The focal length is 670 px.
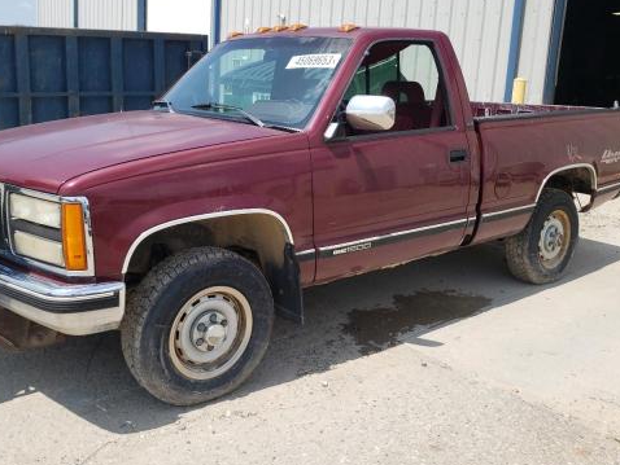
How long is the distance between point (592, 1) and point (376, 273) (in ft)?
78.2

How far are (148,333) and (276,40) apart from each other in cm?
221

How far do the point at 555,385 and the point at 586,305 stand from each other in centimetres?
161

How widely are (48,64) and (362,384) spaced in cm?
730

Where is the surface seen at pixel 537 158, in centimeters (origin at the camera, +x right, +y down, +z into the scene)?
(174, -57, 523)

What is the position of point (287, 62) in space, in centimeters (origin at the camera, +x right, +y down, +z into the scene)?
(-14, -107, 420)

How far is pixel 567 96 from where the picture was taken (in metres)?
24.4

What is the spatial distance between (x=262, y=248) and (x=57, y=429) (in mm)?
1423

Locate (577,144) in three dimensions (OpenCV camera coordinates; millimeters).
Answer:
(2204, -730, 5630)

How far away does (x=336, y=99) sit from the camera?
3832 mm

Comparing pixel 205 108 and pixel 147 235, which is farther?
pixel 205 108

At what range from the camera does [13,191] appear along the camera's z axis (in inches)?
123

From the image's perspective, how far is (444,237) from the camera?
4.61 meters

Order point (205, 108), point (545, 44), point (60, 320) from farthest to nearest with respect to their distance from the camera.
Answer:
point (545, 44) → point (205, 108) → point (60, 320)

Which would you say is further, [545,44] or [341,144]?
[545,44]

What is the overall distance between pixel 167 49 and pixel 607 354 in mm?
8069

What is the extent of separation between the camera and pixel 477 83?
10234mm

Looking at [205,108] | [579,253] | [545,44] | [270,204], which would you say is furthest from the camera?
[545,44]

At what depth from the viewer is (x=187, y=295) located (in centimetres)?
329

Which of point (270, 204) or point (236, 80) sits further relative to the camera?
point (236, 80)

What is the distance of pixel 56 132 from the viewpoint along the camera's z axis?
3.77m

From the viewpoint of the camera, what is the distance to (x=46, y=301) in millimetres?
2906

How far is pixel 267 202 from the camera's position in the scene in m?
3.49
